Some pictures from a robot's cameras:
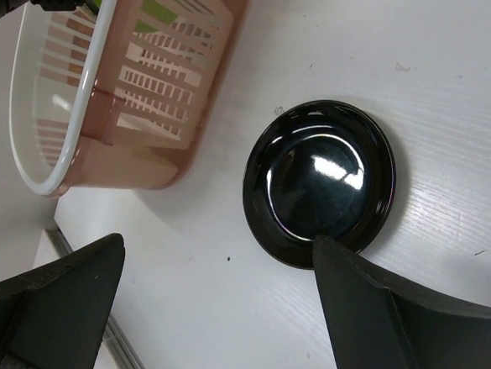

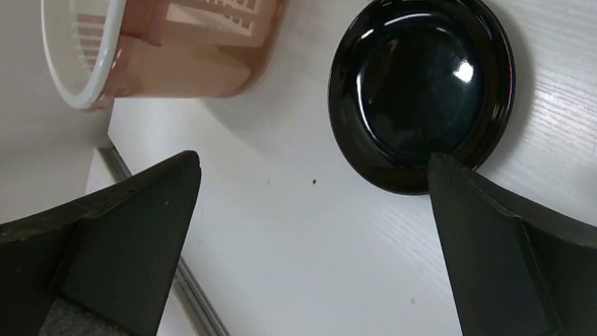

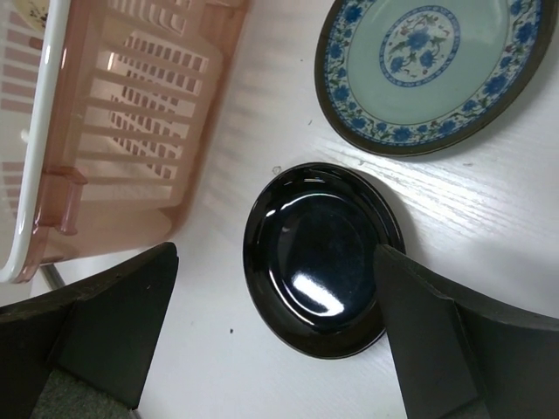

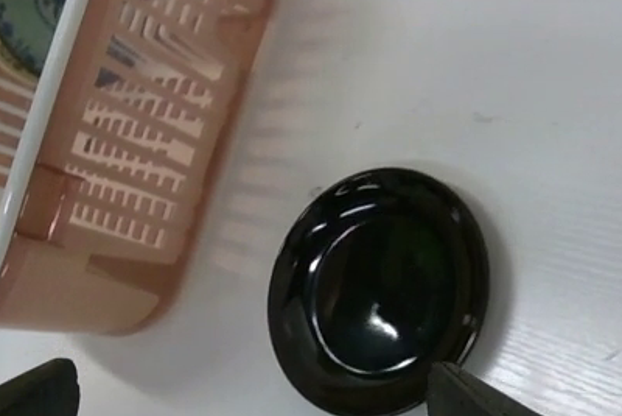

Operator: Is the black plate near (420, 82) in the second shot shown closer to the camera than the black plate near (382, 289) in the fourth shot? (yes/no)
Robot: Yes.
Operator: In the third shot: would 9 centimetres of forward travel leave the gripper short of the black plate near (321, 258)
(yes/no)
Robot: No.
